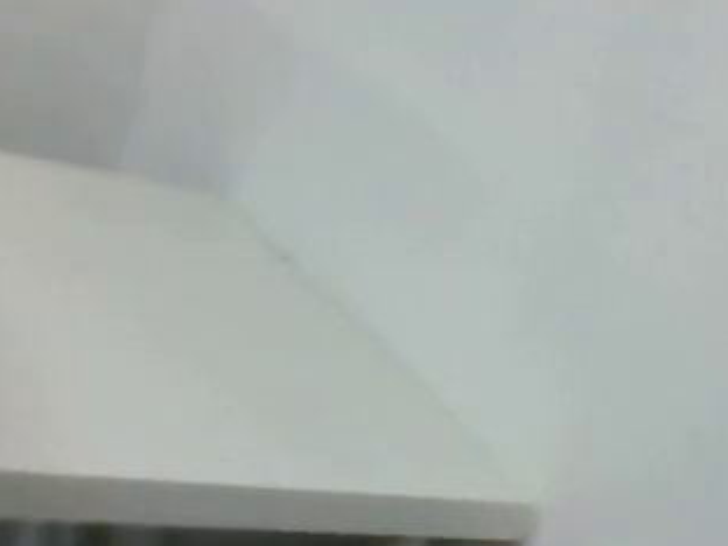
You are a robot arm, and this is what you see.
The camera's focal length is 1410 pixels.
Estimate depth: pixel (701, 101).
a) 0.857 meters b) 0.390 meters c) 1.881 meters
a)

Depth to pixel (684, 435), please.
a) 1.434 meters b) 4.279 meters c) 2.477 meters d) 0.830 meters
d)

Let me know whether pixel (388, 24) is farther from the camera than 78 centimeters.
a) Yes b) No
a)

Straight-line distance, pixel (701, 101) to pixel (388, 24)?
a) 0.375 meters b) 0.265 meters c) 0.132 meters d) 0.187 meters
a)

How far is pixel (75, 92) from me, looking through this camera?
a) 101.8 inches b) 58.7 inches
b)

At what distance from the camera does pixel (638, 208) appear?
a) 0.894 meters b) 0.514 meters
a)

